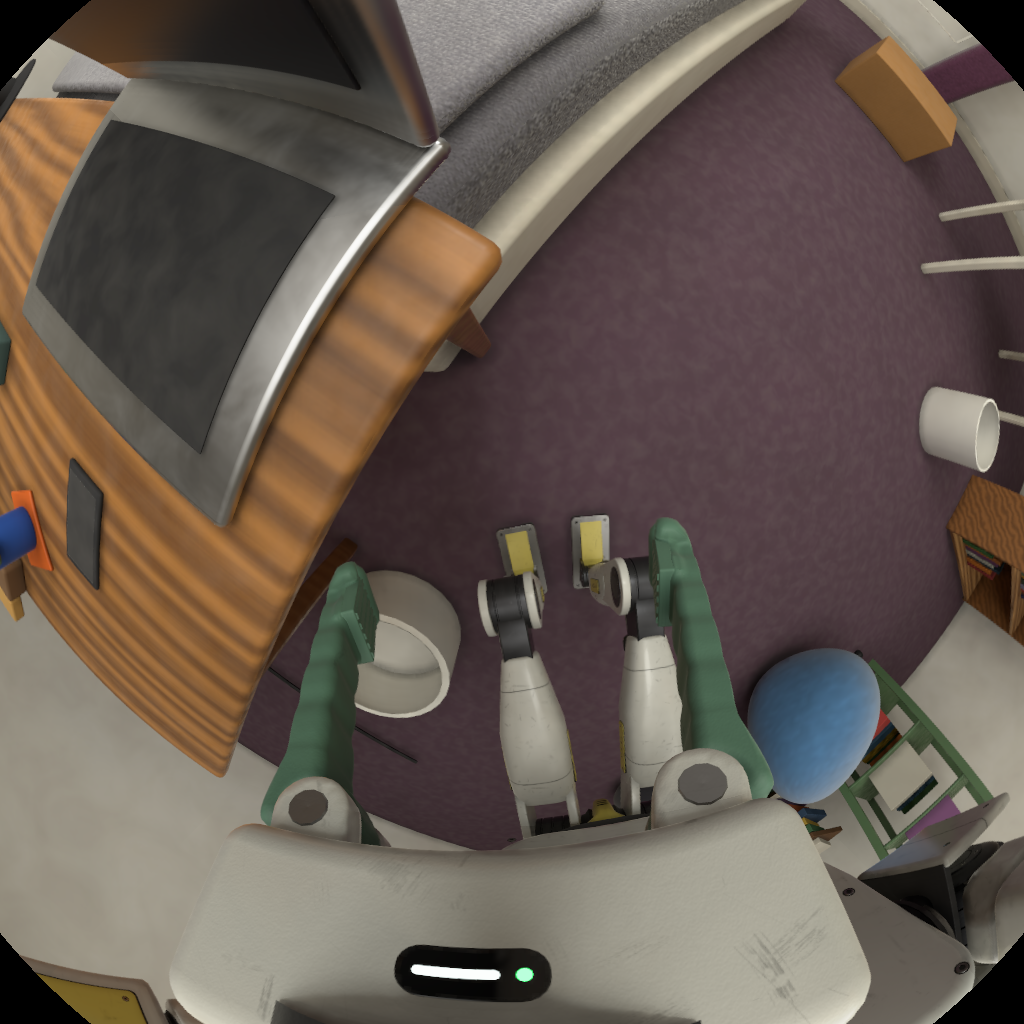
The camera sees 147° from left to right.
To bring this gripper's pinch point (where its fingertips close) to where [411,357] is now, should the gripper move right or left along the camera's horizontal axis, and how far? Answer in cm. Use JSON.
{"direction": "left", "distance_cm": 6.1}

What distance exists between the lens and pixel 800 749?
0.892 meters

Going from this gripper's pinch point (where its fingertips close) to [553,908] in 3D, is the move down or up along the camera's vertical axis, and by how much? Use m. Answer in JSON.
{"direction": "down", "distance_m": 0.023}

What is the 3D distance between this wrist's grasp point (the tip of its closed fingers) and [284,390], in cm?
19.0

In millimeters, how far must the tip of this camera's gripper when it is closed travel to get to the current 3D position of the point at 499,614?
437

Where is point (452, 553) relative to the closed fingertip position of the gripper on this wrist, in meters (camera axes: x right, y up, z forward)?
(-0.168, -0.092, 0.957)

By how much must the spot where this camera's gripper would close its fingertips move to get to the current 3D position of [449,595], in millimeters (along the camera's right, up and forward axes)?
(-187, -225, 1003)

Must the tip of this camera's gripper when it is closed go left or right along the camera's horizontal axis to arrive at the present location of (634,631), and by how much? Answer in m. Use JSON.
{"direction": "right", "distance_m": 0.195}

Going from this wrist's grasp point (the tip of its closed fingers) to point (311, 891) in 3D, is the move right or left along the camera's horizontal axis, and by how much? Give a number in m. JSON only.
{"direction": "left", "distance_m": 0.027}

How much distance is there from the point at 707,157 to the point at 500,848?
3.283 metres

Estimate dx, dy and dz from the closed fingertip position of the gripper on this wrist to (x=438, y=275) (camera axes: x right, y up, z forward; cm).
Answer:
(-4.3, 17.2, 3.8)

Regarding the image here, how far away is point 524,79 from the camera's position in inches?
11.62

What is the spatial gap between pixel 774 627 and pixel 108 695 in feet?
9.987

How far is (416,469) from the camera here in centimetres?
104.9

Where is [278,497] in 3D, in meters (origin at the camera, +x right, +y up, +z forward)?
(-0.172, 0.011, 0.259)

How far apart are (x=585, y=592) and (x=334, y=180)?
1.151m

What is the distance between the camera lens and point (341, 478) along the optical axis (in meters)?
0.257

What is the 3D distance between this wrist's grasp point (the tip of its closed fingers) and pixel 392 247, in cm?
20.9

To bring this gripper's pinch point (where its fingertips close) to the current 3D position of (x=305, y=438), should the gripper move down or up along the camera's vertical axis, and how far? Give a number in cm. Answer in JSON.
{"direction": "up", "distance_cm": 7.8}

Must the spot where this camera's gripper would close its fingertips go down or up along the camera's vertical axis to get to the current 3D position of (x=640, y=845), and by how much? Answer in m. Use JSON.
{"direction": "down", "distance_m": 0.019}
